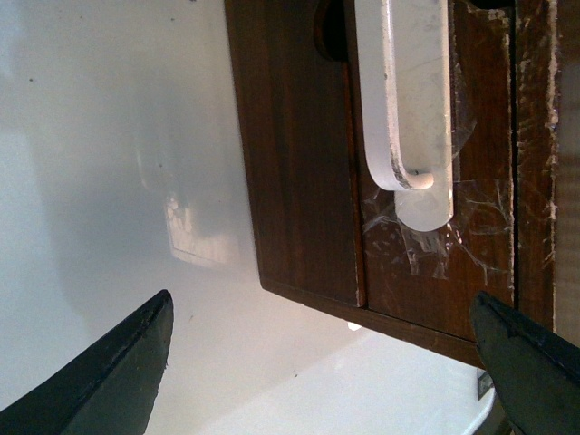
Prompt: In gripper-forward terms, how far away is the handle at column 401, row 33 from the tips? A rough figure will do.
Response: 0.11 m

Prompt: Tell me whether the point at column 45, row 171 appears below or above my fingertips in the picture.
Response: above

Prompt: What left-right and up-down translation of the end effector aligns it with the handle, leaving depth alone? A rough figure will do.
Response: 0.04 m to the right, 0.06 m up

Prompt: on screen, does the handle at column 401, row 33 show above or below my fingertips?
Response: above

